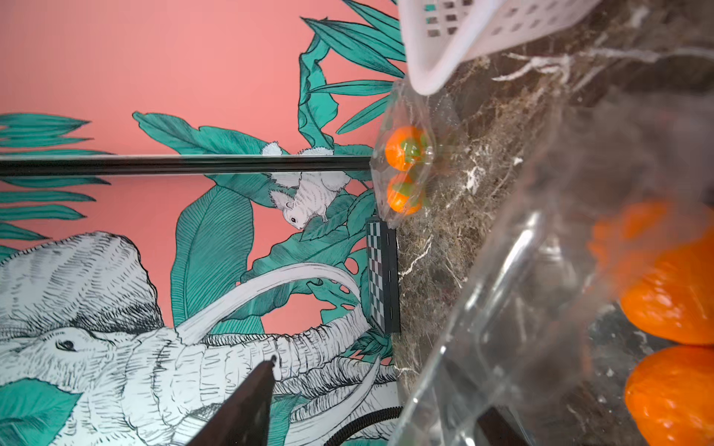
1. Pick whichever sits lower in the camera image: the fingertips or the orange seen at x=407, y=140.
In the camera image, the fingertips appear lower than the orange seen at x=407, y=140.
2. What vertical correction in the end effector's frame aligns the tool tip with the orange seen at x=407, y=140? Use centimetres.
It's 3.9 cm up in the gripper's frame.
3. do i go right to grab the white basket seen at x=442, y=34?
Yes
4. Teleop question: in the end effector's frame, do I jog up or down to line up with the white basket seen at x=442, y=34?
It's up in the gripper's frame.
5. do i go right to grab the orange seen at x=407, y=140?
Yes
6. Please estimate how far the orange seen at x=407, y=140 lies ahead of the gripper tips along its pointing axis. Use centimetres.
Roughly 28.0 cm ahead of the tips.
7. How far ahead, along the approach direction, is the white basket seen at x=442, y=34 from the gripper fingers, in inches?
About 6.4 in.
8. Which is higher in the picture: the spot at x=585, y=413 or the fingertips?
The fingertips are higher in the picture.
